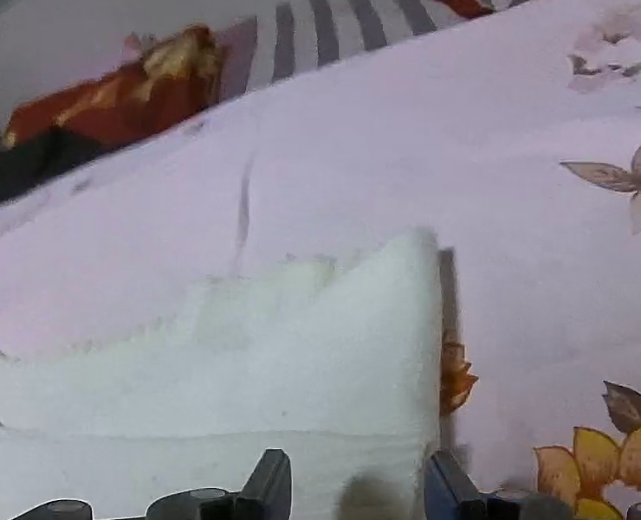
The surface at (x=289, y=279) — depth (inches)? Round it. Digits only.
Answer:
12
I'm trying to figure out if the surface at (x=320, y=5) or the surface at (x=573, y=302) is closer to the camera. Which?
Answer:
surface at (x=573, y=302)
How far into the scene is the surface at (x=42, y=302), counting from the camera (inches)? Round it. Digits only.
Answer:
15
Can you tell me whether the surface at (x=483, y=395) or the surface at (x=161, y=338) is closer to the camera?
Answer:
surface at (x=483, y=395)
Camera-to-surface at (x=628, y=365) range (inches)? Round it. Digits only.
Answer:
8
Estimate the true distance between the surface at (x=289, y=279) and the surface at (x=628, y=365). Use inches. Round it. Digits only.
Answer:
6
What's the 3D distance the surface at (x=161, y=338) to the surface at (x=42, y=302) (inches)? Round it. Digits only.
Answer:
5
